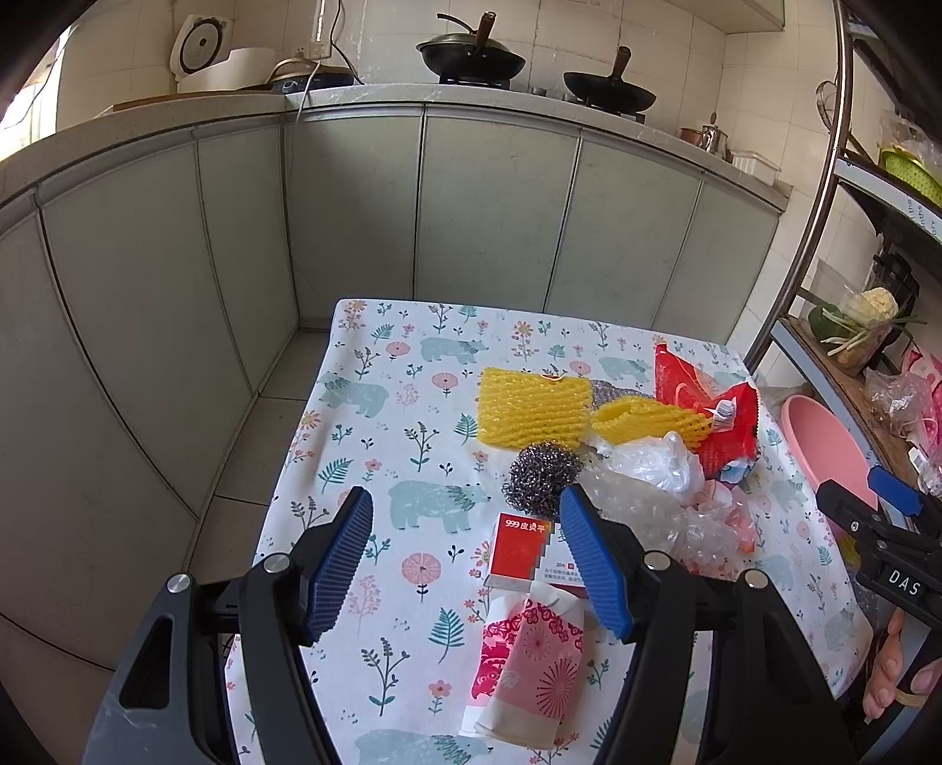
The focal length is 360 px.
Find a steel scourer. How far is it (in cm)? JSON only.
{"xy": [542, 477], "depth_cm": 19.3}
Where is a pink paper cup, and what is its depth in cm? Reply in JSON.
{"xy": [530, 665], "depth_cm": 12.9}
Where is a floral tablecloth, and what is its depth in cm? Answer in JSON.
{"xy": [413, 448], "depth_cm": 25.8}
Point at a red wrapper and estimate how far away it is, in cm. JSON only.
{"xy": [719, 412], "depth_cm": 21.0}
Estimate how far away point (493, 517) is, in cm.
22.5
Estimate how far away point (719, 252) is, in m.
0.886
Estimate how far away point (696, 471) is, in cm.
18.4
